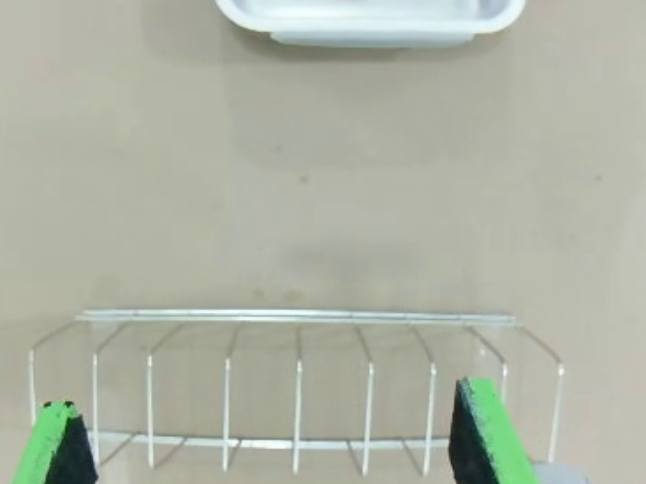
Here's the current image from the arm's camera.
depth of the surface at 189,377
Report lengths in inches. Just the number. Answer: 16.7
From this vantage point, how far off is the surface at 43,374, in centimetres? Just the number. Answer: 42.5
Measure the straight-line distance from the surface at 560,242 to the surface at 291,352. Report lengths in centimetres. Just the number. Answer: 20.4
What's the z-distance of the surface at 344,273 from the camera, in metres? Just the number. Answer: 0.429
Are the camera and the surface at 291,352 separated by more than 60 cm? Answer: no
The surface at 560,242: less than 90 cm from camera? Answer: yes
